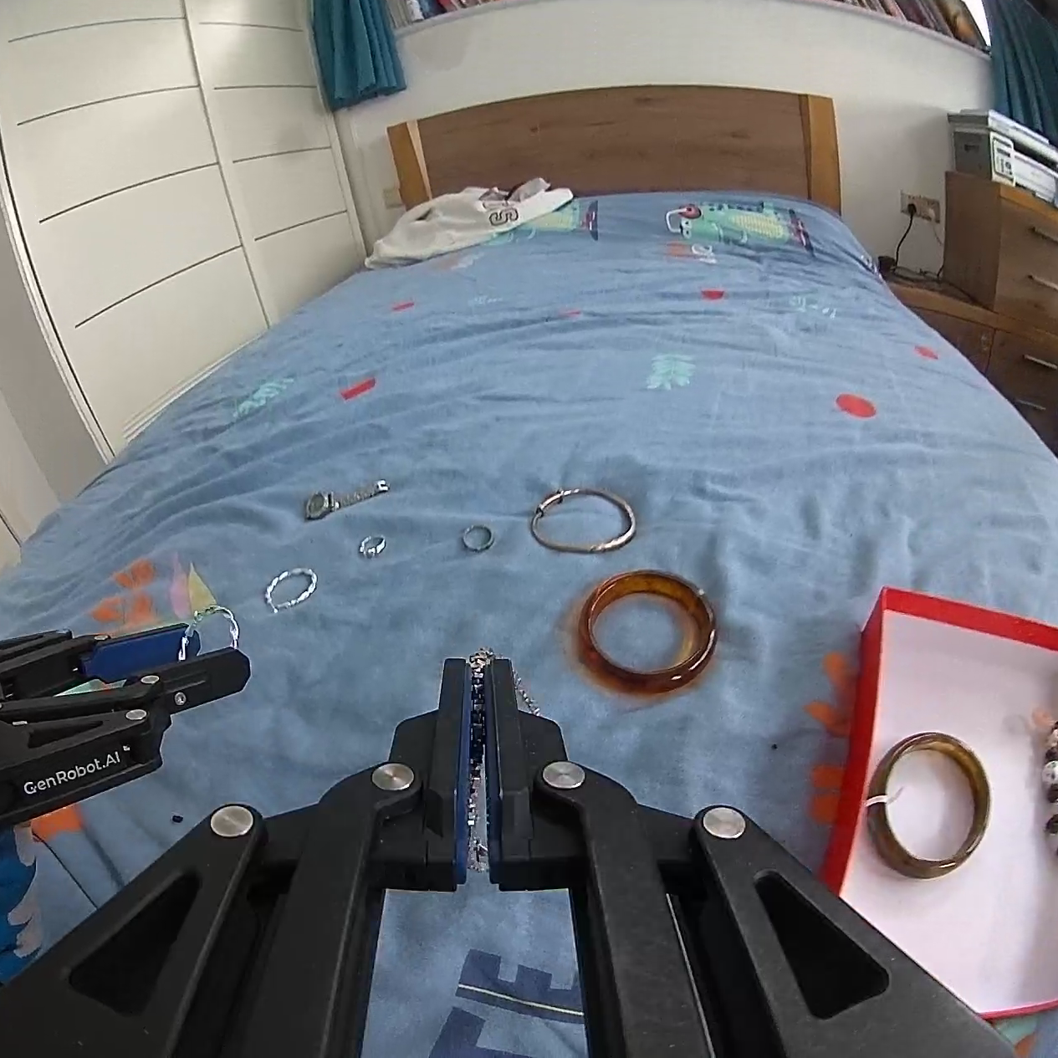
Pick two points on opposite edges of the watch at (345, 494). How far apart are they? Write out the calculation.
Actual span: about 7.3 cm
Endpoints: (304, 511), (384, 479)
Span in pixels = sqrt((384 - 304)^2 + (511 - 479)^2) = 86 px
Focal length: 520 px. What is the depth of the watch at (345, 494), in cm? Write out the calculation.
Depth = focal length * actual span / span in pixels = 520 * 7.3 / 86 = 44.1 cm
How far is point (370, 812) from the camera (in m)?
0.070
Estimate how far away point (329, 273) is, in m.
1.718
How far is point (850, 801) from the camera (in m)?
0.152
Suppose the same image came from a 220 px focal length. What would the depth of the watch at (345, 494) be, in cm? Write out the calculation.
Depth = focal length * actual span / span in pixels = 220 * 7.3 / 86 = 18.7 cm
